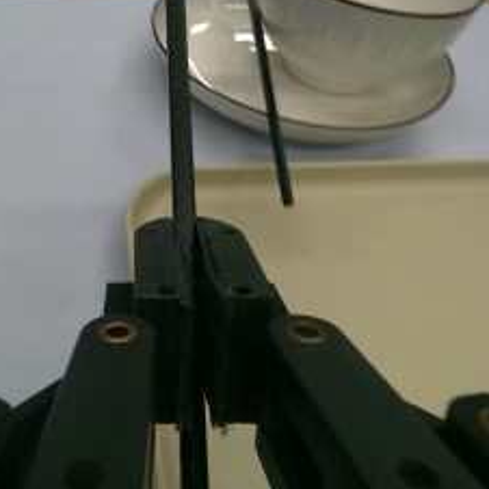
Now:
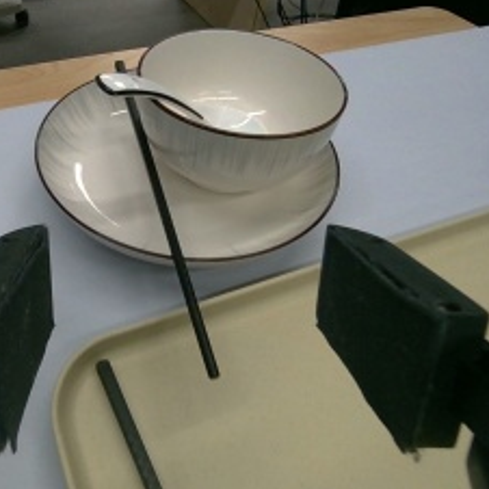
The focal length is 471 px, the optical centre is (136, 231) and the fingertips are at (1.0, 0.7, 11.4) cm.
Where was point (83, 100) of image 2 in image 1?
out of view
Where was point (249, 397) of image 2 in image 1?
[313, 252]
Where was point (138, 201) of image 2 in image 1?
[243, 81]
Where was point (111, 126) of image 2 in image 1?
[225, 19]
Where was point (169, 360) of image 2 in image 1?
[244, 205]
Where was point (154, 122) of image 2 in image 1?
out of view
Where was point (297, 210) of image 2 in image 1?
[397, 116]
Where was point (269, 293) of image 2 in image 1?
[355, 175]
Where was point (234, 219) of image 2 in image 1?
[333, 114]
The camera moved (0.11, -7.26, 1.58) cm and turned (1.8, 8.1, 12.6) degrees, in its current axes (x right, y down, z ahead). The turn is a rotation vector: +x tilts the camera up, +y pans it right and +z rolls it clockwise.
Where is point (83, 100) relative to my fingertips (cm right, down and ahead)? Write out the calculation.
Same point in image 1: out of view, so can't triangulate
Depth ≈ 31.9 cm
Right of the camera = (x - centre x) * depth / focal length = (83 - 136) * 31.9 / 471 = -3.6 cm
Down from the camera = (y - centre y) * depth / focal length = (100 - 231) * 31.9 / 471 = -8.9 cm
Offset = (right, down, depth) - fingertips = (-3.6, -8.9, 31.9) - (1.0, 0.7, 11.4) = (-4.6, -9.6, 20.5) cm
If I closed now, would that point be between the fingertips? no
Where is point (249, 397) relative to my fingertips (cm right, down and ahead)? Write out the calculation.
Same point in image 1: (313, 252)
Lens distortion: small
With the camera's turn undone = (313, 252) rotated by (-1.8, -8.1, -12.6) degrees = (243, 235)
Shift in y = 235 - 397 = -162 px
Pixels from centre = 235 - 231 = 4 px
Depth = (focal length * move down - pixels from centre * move ahead) / shift = (471 * (-7.26) - 4 * 1.58) / (-162) = (-3419.46 - 6.32) / (-162) = -3425.78 / (-162) = 21.1 cm
Right of the camera = (x - centre x) * depth / focal length = (249 - 136) * 21.1 / 471 = 5.1 cm
Down from the camera = (y - centre y) * depth / focal length = (397 - 231) * 21.1 / 471 = 7.4 cm
Offset = (right, down, depth) - fingertips = (5.1, 7.4, 21.1) - (1.0, 0.7, 11.4) = (4.1, 6.7, 9.7) cm
If I closed now, would that point be between the fingertips? no
